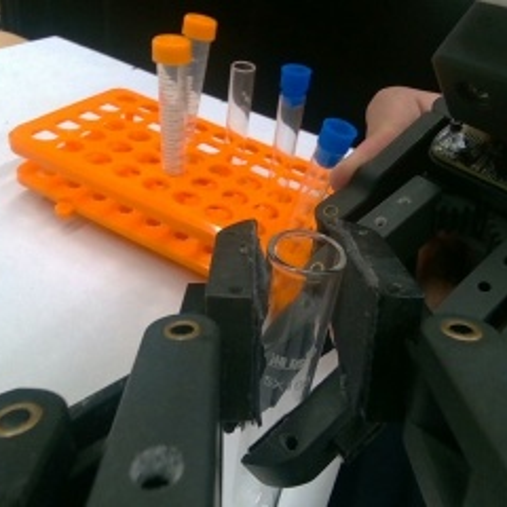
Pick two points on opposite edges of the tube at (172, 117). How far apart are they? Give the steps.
True size ≈ 8.2 cm
Opposite edges: (172, 34), (172, 174)
Size in pixels = 174 - 34 = 140 px
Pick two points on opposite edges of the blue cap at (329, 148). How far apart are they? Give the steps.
True size ≈ 2.3 cm
Opposite edges: (321, 165), (343, 122)
Size in pixels = √((343 - 321)² + (165 - 122)²) = 48 px
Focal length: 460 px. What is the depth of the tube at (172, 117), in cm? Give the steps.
Depth = focal length · true size / size in pixels = 460 · 8.2 / 140 = 26.9 cm
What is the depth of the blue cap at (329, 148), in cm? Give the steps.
Depth = focal length · true size / size in pixels = 460 · 2.3 / 48 = 22.0 cm
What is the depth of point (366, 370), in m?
0.08
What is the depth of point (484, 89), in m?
0.11
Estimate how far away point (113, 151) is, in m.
0.31
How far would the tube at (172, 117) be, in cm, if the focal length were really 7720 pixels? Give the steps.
Depth = focal length · true size / size in pixels = 7720 · 8.2 / 140 = 452.2 cm
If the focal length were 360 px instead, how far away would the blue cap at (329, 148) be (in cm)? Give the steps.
Depth = focal length · true size / size in pixels = 360 · 2.3 / 48 = 17.2 cm
